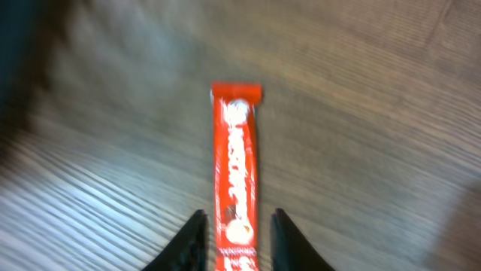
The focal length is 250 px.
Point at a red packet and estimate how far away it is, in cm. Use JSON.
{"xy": [236, 97], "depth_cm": 17.6}
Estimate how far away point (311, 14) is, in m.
0.175
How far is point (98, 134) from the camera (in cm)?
18.6
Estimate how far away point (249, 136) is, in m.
0.174
